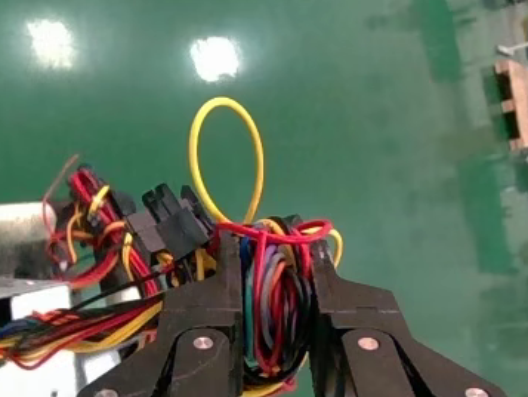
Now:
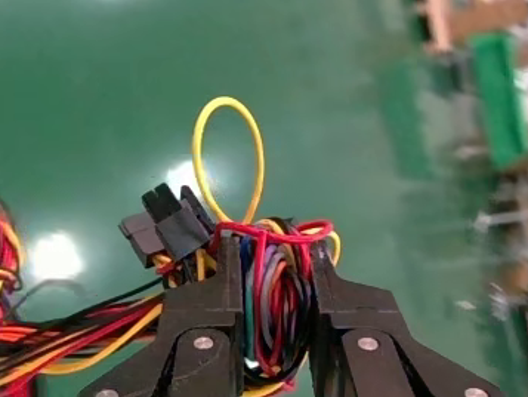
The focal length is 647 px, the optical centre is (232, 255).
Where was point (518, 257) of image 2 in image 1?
out of view
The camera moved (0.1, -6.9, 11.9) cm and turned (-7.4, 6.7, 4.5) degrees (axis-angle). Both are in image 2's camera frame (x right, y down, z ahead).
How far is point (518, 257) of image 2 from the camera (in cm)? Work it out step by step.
In image 1: out of view, so can't triangulate
Estimated depth: about 601.8 cm
